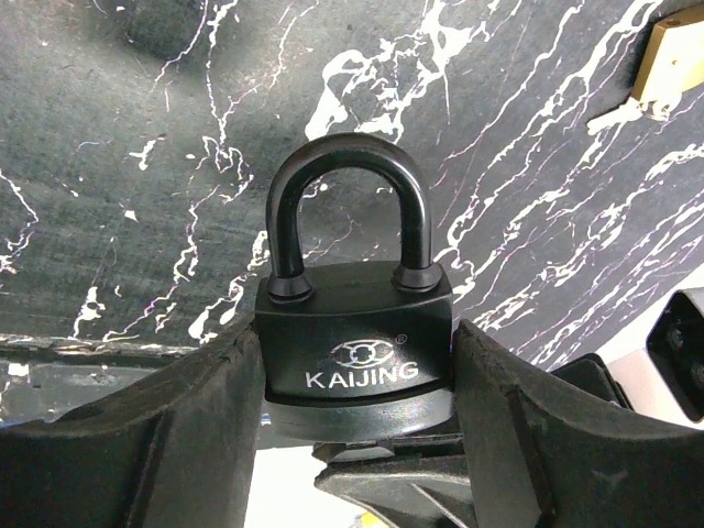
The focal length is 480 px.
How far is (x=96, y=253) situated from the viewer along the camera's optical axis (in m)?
0.24

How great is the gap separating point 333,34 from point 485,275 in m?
0.24

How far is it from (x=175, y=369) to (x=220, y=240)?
6.79 inches

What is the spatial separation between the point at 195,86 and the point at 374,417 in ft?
0.51

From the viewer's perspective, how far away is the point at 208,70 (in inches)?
7.83

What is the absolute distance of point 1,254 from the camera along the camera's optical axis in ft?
0.74

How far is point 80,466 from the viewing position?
5.0 cm

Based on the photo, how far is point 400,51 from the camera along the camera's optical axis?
222mm

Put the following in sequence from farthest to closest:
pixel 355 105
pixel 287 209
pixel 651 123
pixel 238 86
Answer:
pixel 651 123, pixel 355 105, pixel 238 86, pixel 287 209

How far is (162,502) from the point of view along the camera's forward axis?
69mm

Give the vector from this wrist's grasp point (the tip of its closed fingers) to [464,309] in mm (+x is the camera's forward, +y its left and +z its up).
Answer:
(265, -96, -21)

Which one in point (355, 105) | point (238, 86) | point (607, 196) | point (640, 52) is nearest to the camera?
point (238, 86)

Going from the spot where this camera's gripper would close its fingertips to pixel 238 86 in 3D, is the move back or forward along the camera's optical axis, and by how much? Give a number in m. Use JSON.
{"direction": "forward", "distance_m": 0.058}

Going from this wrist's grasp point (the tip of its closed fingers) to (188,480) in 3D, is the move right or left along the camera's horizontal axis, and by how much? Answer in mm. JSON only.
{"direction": "left", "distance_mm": 30}

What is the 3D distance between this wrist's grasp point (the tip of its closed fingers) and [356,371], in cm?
2.4

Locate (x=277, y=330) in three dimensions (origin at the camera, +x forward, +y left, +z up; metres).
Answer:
(0.125, 0.019, -0.017)

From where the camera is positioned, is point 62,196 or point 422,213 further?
point 62,196

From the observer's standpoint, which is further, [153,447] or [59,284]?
[59,284]

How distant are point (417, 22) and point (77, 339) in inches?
9.94

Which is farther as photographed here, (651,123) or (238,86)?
(651,123)

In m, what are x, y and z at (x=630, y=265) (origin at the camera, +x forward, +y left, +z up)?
(0.474, -0.286, -0.002)

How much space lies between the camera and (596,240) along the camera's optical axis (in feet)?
1.35

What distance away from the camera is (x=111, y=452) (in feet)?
0.18

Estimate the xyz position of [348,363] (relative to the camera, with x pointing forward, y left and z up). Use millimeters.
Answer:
(126, 1, -26)

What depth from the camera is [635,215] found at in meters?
0.40

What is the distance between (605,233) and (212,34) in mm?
360
